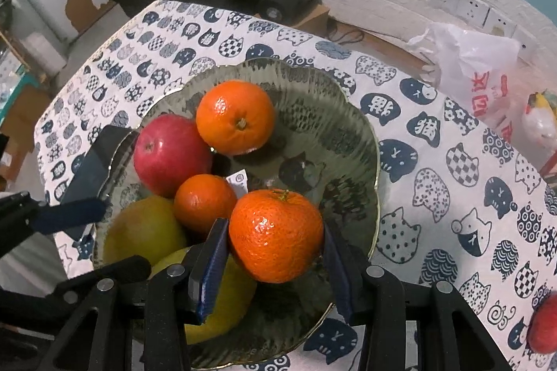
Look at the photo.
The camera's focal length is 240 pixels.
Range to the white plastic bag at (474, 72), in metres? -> 0.380 m
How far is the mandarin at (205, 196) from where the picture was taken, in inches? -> 6.4 in
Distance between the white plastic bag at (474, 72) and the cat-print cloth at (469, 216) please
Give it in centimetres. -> 44.4 cm
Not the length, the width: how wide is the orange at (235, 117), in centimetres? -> 6.1 cm
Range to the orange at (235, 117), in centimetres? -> 17.4 cm
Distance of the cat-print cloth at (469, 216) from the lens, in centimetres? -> 15.2 cm
